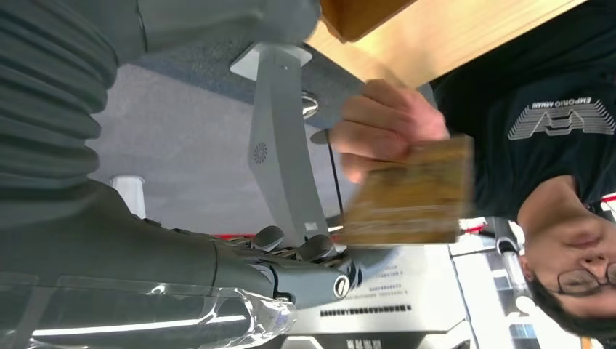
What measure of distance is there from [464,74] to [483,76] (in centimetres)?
4.2

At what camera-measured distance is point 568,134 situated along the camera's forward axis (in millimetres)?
700

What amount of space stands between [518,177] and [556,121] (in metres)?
0.15

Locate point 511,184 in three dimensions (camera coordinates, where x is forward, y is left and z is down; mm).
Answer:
(708, -445, 22)

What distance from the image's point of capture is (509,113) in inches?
27.77

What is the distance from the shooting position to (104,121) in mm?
1897

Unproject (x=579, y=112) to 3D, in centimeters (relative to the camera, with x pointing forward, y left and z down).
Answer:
(69.9, -59.0, -13.5)

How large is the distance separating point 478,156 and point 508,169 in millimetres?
67

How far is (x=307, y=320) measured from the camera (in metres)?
6.52

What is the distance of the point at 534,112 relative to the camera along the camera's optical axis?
70.3cm

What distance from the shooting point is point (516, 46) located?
26.63 inches

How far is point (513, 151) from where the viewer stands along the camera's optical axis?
0.71 m

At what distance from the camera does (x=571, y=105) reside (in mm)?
700

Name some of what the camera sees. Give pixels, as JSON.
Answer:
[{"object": "card", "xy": [407, 192]}]
